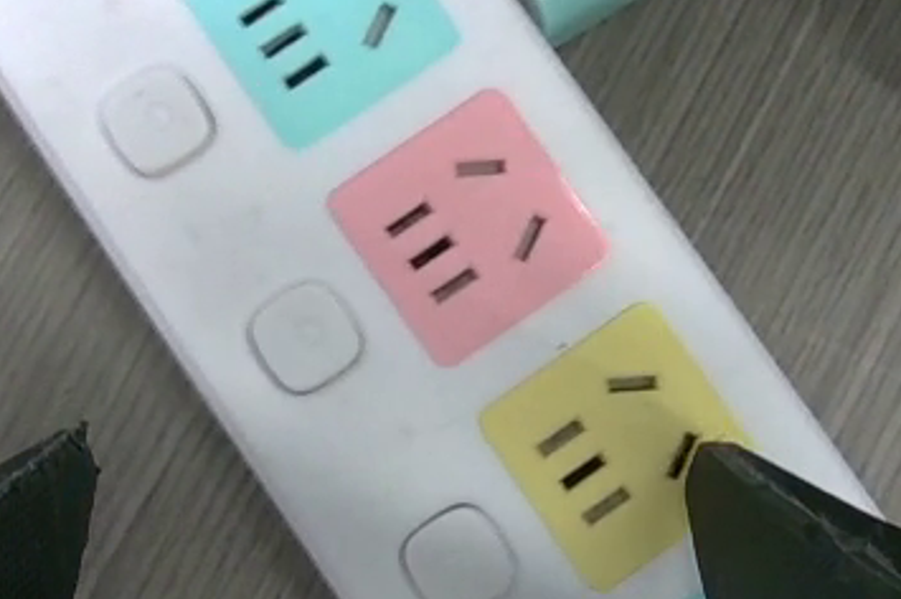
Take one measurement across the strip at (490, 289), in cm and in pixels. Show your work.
True size ≈ 7.6 cm
Endpoints: (244, 456), (645, 185)
Size in the image = √((645 - 244)² + (456 - 185)²) = 484 px
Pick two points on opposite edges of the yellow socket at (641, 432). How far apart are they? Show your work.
True size ≈ 3.4 cm
Endpoints: (535, 509), (710, 384)
Size in the image = √((710 - 535)² + (509 - 384)²) = 215 px
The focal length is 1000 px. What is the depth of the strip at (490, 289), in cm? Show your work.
Distance from the camera = focal length × true size / size in the image = 1000 × 7.6 / 484 = 15.7 cm
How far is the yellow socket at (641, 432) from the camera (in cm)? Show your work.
Distance from the camera = focal length × true size / size in the image = 1000 × 3.4 / 215 = 15.8 cm
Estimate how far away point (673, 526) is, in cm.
15.4
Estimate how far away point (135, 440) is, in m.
0.183
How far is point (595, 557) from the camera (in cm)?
15.4
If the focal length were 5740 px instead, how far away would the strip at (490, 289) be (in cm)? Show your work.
Distance from the camera = focal length × true size / size in the image = 5740 × 7.6 / 484 = 90.1 cm
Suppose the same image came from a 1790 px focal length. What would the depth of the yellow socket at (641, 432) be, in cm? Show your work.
Distance from the camera = focal length × true size / size in the image = 1790 × 3.4 / 215 = 28.3 cm
